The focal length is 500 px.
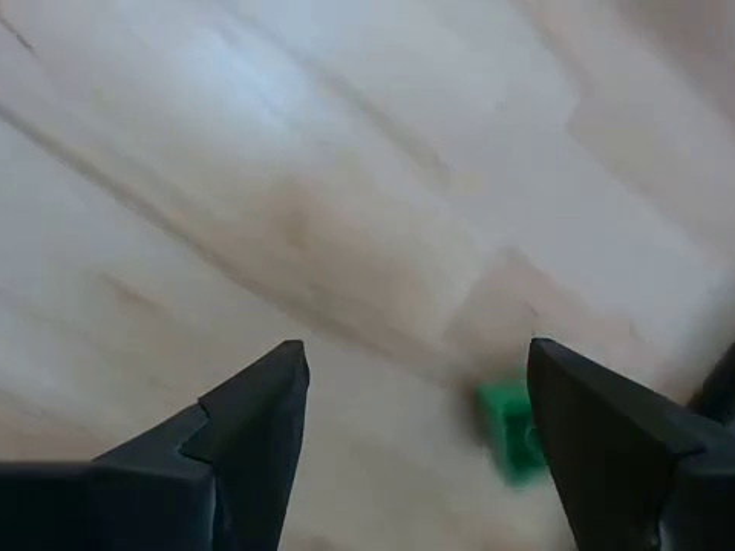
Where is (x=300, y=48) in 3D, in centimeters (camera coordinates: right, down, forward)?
(-2.2, -7.4, 16.2)

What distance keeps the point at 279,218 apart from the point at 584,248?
4.44 inches

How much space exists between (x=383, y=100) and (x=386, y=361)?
0.09 metres

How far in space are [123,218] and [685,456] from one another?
162 millimetres

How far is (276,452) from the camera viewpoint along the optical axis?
0.273 ft

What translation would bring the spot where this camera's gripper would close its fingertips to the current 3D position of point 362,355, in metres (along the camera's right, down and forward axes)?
(-0.012, 0.010, 0.072)

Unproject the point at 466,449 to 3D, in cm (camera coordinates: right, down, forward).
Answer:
(3.8, 6.8, 19.3)

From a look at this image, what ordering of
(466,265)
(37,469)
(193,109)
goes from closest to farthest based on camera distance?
(37,469) < (193,109) < (466,265)

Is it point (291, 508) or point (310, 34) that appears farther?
point (291, 508)

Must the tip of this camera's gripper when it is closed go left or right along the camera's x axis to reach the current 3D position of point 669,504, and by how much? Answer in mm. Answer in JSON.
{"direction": "right", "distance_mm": 28}

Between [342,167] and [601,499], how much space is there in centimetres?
12.6

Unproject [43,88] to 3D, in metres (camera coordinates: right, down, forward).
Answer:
(-0.100, -0.058, 0.153)

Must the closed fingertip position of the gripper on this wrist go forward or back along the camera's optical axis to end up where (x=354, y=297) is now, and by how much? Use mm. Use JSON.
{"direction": "forward", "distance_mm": 68}

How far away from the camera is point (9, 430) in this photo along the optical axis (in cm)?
16.7

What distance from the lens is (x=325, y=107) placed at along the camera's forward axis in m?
0.17

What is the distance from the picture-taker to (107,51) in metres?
0.15

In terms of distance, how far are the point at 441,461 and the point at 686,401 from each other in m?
0.11

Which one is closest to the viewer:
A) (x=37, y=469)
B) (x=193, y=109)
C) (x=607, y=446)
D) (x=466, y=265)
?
(x=37, y=469)

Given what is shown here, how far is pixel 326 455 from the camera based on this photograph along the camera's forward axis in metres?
0.18

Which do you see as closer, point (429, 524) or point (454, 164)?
point (454, 164)

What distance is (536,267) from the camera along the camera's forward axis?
18.5cm

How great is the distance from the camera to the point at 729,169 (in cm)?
19.0

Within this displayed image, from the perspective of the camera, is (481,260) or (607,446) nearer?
(607,446)

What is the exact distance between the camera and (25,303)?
16.2 cm

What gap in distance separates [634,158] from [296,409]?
0.16 metres

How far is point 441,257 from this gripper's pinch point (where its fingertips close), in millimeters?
77

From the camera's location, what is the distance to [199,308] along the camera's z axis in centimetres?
17.0
